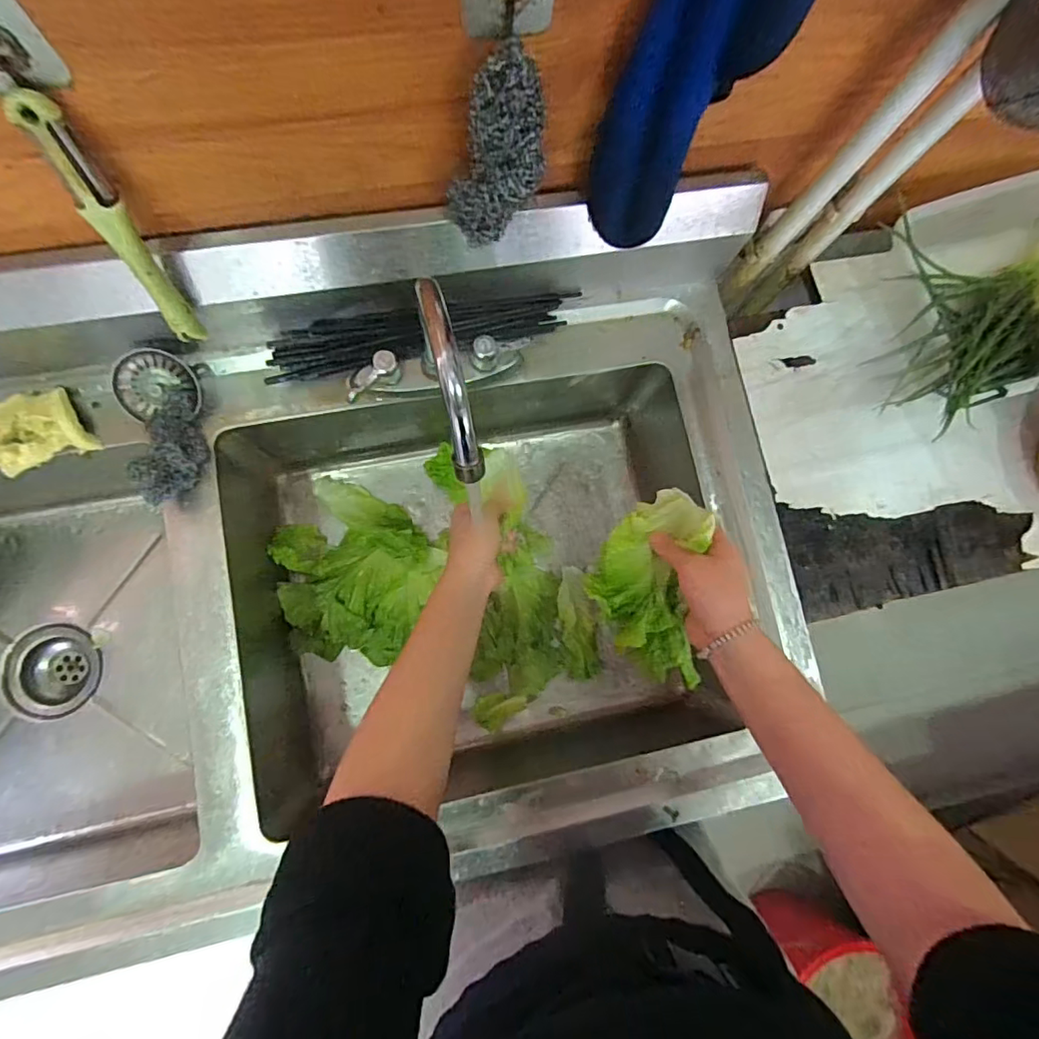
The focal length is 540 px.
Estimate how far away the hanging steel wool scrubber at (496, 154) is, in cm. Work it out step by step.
Edges: (521, 41), (474, 246)
True span ≈ 15.9 cm
Span in the image = √((521 - 474)² + (246 - 41)²) = 210 px
Distance from the camera = focal length · true span / span in the image = 540 · 15.9 / 210 = 40.9 cm
